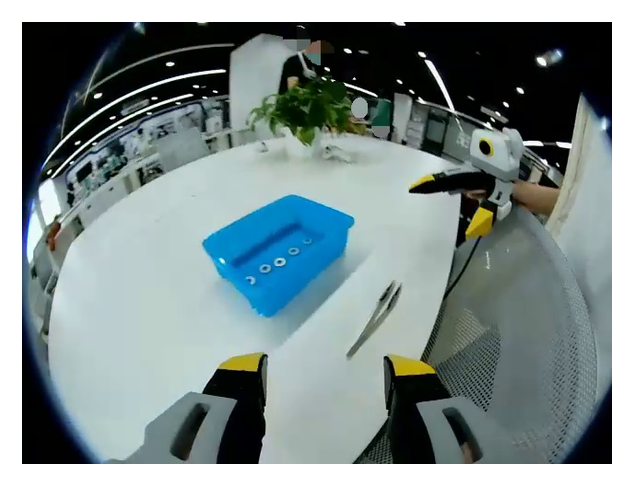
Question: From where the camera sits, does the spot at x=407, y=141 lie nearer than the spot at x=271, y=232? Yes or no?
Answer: No

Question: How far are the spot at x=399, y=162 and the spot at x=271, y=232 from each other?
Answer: 30.8 inches

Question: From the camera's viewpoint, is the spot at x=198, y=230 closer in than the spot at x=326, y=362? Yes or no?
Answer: No

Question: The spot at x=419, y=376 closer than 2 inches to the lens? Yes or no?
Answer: No

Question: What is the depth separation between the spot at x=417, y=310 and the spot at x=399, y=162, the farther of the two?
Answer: 22.5 inches

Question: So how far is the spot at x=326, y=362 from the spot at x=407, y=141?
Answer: 242.0 inches

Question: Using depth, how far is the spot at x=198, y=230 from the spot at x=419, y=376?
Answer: 15.3 inches

